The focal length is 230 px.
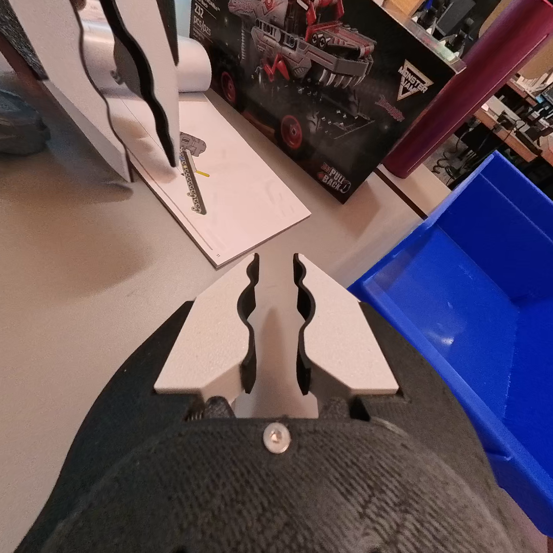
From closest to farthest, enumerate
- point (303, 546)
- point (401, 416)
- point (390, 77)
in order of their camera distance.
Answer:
point (303, 546)
point (401, 416)
point (390, 77)

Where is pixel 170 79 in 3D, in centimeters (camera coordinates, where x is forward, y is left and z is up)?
(15.8, 7.2, 13.4)

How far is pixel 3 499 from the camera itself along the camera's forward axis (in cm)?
9.4

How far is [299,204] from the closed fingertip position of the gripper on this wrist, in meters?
0.12

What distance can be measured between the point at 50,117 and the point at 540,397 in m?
0.48

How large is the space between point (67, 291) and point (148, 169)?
11.6 cm

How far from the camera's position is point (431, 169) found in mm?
1972

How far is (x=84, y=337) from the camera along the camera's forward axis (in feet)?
0.42

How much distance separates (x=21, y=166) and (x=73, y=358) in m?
0.14

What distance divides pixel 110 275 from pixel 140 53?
13.9 centimetres

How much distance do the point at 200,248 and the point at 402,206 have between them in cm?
30.6

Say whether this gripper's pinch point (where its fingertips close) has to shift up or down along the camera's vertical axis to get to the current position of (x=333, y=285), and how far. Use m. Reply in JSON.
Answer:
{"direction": "down", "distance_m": 0.018}

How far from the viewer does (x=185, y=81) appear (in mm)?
240

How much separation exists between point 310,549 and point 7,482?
0.14 m

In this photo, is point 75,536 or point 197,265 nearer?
point 75,536

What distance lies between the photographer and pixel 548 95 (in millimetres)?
1644

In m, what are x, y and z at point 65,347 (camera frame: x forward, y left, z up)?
(0.123, 0.112, -0.038)

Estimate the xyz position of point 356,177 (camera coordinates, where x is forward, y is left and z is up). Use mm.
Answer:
(257, -89, 110)

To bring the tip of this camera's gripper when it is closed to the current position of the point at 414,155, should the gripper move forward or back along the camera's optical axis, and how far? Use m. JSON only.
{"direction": "forward", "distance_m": 0.202}

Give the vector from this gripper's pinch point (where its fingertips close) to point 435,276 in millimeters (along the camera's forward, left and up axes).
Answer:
(136, -197, -14)

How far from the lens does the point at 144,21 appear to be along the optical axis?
5.32 inches

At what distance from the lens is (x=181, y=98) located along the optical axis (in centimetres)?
25.2

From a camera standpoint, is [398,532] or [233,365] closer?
[398,532]

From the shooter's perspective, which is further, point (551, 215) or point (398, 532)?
point (551, 215)

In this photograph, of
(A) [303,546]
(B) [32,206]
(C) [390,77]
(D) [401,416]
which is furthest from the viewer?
(C) [390,77]

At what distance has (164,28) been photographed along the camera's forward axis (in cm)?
14.4

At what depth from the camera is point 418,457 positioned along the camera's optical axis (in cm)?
4.7
